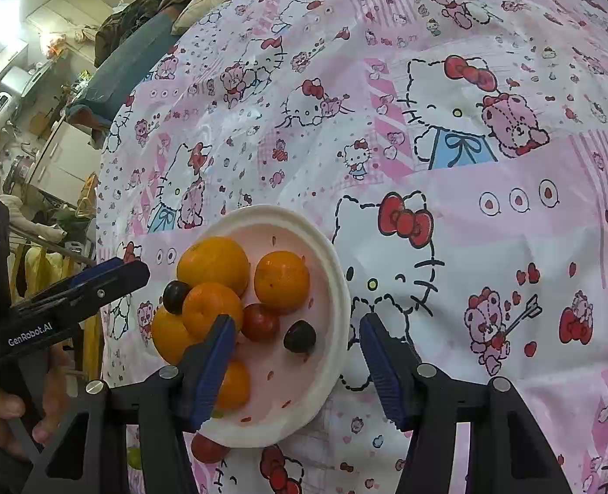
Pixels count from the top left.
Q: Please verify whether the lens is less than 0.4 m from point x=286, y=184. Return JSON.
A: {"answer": true}
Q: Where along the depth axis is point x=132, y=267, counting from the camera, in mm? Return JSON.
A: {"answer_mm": 150}
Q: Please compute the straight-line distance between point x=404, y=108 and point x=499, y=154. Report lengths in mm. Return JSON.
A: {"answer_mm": 93}
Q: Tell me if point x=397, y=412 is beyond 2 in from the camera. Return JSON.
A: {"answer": true}
